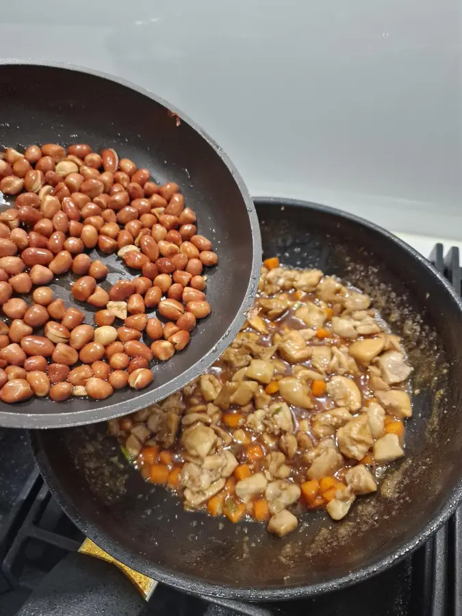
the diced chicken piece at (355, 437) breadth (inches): 0.9
